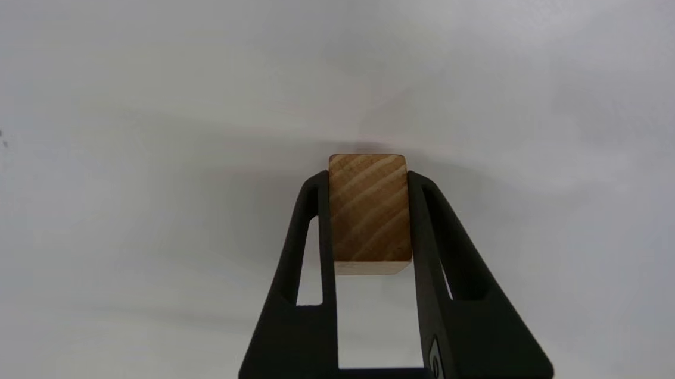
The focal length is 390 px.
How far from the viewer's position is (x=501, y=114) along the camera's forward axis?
0.131 m

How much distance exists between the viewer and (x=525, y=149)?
0.136 m

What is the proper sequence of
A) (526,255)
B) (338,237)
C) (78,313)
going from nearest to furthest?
(338,237)
(526,255)
(78,313)

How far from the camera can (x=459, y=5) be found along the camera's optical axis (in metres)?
0.116

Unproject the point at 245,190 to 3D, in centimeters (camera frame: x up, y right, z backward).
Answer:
(0.0, -3.5, -14.6)

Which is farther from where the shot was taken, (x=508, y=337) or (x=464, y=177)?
(x=464, y=177)

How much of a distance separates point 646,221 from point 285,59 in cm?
14.9

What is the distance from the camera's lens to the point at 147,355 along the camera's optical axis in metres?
0.187

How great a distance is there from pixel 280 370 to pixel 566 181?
0.125m

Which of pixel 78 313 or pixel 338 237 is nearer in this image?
pixel 338 237

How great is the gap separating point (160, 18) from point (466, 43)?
0.096 meters

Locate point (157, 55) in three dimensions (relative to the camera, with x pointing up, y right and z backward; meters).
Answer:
(0.043, -0.058, -0.125)

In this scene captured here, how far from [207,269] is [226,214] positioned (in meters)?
0.029

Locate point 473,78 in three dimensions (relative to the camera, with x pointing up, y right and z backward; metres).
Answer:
(0.036, 0.045, -0.126)

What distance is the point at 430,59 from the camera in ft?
0.405

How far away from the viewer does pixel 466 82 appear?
12.6 centimetres

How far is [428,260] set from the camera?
0.089 m

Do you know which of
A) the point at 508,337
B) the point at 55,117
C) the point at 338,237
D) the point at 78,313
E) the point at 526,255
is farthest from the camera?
the point at 78,313

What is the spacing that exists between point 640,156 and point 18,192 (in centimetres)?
23.2

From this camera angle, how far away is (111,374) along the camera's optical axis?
0.636 feet

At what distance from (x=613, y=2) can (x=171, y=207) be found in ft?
0.539

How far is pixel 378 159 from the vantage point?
0.121 metres

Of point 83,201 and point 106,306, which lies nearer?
point 83,201
